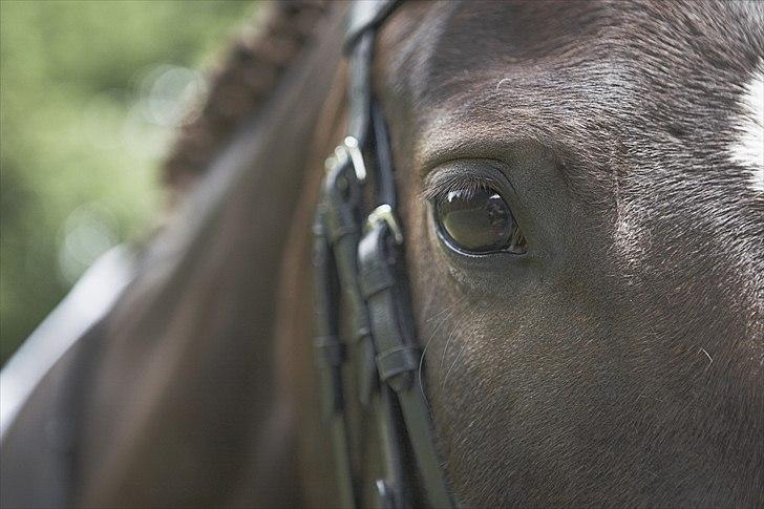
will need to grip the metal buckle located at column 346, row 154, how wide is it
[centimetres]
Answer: approx. 1.9 cm
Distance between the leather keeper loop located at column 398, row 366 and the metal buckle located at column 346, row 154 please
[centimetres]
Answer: approx. 10.3 cm
